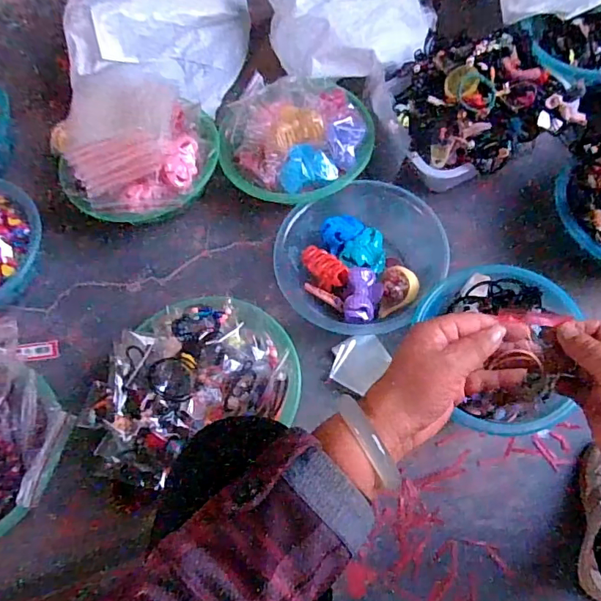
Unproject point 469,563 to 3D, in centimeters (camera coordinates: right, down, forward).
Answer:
(26.8, 42.1, 67.3)

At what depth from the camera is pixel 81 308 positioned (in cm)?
75.9

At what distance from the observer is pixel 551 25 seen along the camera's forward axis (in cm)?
79.1

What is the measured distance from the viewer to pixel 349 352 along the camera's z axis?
648mm

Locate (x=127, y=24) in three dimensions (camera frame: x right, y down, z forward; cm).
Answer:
(-26.4, -42.6, 82.7)

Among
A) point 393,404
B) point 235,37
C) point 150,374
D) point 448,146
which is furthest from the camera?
point 235,37

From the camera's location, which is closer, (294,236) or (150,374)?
(150,374)

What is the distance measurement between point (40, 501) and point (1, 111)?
0.651m

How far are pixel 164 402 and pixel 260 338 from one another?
0.444 ft

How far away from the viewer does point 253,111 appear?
79.4 centimetres

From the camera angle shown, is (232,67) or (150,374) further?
(232,67)

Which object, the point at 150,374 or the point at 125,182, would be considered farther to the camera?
the point at 125,182

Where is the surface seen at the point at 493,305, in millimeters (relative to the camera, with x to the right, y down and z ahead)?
(265, 8, 612)

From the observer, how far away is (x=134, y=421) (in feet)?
1.864

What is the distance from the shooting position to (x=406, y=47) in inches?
32.62

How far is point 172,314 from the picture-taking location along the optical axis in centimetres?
62.5

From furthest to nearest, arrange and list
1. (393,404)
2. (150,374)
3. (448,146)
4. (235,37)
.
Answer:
1. (235,37)
2. (448,146)
3. (150,374)
4. (393,404)

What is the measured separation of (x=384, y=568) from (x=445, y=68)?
0.777 metres

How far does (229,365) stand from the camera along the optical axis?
22.19 inches

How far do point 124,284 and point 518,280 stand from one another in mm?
583

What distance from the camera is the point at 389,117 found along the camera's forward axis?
73.2cm

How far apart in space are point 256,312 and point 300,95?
0.372 meters

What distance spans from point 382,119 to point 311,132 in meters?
0.122
